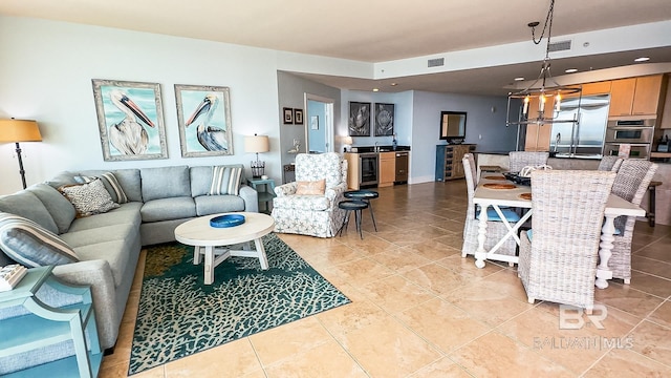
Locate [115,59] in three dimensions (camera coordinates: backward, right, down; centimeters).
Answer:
(-403, -285, -168)

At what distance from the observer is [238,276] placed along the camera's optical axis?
2957 mm

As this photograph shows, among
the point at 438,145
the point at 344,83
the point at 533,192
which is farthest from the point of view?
the point at 438,145

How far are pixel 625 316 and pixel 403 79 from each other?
4.95 metres

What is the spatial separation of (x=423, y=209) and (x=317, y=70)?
3043 mm

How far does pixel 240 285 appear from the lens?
9.16ft

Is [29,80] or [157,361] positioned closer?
[157,361]

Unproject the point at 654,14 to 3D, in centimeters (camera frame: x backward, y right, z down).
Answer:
(-344, 354, -194)

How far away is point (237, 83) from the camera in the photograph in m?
4.79

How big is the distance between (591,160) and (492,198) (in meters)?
3.20

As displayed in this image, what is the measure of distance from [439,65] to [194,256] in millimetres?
4816

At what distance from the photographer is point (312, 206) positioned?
3979 millimetres

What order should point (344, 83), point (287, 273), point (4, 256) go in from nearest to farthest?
point (4, 256)
point (287, 273)
point (344, 83)

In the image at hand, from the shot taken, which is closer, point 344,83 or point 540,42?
point 540,42

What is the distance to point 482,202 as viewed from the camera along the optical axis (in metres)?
2.90

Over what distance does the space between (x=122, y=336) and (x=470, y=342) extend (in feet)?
7.64

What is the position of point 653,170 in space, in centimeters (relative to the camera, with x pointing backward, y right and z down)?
(-255, 261, -15)

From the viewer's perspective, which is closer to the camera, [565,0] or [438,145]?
[565,0]

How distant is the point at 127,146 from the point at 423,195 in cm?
532

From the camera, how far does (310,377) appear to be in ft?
5.67

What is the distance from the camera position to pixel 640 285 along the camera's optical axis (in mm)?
2719

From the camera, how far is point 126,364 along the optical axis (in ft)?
6.06

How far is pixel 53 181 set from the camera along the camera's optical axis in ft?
11.0
